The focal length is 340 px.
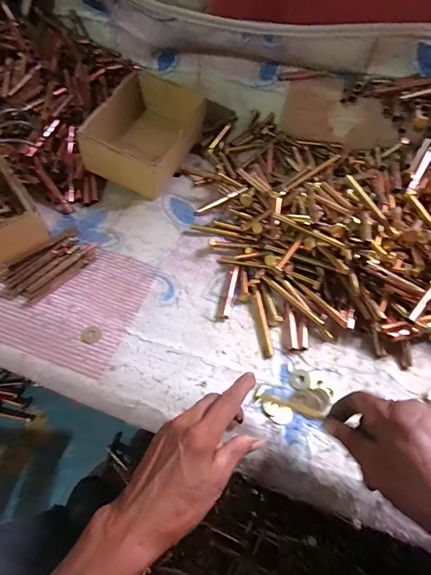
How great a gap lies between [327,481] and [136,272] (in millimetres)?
338

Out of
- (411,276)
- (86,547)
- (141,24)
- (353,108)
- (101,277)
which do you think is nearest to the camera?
(86,547)

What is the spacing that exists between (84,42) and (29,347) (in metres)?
0.585

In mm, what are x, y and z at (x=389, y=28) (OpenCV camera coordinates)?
(260, -385, 504)

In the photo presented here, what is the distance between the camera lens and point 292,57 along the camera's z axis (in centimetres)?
55.4

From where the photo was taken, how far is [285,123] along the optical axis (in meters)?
0.654

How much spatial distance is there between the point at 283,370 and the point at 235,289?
0.403 ft

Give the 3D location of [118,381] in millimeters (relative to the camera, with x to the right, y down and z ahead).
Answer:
(-111, 108, 389)

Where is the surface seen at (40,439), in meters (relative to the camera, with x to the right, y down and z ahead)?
(-0.411, 0.357, 0.795)

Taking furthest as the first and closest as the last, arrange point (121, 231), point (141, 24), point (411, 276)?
1. point (141, 24)
2. point (121, 231)
3. point (411, 276)

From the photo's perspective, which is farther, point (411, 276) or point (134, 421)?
point (411, 276)

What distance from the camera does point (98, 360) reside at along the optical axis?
0.398m

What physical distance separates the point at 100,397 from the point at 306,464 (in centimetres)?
23.4

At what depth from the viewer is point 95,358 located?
1.305 feet

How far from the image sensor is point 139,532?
9.83 inches

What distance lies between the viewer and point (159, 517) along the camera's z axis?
10.03 inches

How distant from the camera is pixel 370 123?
57.2 centimetres

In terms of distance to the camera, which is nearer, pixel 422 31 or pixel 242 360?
pixel 242 360

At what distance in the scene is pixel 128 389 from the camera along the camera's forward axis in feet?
1.258

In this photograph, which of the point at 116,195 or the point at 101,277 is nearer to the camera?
the point at 101,277

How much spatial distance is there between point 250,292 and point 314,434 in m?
0.187

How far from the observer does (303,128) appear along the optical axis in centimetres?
64.2

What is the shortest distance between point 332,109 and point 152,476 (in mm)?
605
